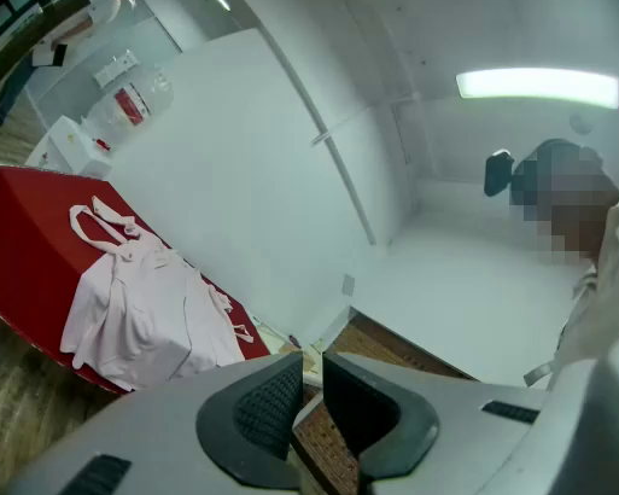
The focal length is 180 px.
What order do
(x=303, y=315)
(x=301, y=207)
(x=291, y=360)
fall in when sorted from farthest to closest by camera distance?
(x=303, y=315) → (x=301, y=207) → (x=291, y=360)

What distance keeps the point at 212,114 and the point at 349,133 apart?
1.065 metres

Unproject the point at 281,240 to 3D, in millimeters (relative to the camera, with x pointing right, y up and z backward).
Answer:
(-211, 52, -1381)

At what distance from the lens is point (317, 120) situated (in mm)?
1293

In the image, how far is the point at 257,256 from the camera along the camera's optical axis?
1.295 m

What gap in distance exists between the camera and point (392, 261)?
6.150 feet

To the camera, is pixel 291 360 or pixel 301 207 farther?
pixel 301 207

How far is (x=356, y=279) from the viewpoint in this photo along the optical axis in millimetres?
1791

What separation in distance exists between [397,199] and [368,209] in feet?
1.779

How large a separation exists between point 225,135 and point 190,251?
2.448ft

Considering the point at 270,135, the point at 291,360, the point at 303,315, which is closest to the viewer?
the point at 291,360

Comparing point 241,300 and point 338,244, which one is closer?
point 241,300

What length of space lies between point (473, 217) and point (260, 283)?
2.403m

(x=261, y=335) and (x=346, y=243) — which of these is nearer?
(x=261, y=335)

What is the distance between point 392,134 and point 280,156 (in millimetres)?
1343

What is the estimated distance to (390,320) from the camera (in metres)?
1.445

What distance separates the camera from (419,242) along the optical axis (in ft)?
6.164

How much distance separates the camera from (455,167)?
159.1cm

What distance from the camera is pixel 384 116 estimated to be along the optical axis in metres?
1.620

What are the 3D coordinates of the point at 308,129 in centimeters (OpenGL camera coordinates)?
(-1.3, 90.8, -129.4)

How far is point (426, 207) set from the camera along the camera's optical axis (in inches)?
85.32

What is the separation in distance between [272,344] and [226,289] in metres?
0.512

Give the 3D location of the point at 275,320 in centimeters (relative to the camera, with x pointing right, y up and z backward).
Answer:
(-29.6, -63.0, -148.9)
